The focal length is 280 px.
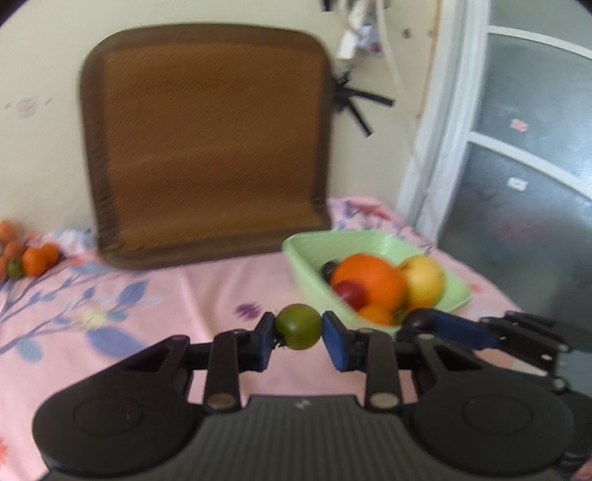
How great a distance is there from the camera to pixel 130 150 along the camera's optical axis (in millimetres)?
298

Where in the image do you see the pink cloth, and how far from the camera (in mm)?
(206, 292), 280 mm

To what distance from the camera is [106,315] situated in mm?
214

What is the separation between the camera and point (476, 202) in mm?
496

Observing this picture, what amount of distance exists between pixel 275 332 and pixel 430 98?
2.081 feet

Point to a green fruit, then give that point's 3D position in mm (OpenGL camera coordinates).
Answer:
(299, 326), at (-1, -36, -134)

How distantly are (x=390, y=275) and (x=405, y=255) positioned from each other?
11.9 cm

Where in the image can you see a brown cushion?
(211, 141)

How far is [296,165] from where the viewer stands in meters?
0.435

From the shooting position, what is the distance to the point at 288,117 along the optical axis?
1.266 ft

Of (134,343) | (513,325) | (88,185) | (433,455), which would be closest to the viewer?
(433,455)

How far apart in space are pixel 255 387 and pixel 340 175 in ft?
1.429

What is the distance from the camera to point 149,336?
0.208 metres

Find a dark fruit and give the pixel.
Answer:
(327, 268)

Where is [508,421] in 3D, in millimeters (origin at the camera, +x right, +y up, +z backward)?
(49, -39, -42)

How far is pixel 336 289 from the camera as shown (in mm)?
232

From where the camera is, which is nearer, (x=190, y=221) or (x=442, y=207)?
(x=190, y=221)

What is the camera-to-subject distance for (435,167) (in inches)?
22.92

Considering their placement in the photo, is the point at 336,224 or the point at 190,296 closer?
the point at 190,296

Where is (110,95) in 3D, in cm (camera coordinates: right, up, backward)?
(-24.7, 20.4, -24.4)

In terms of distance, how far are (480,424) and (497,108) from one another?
61.2 cm
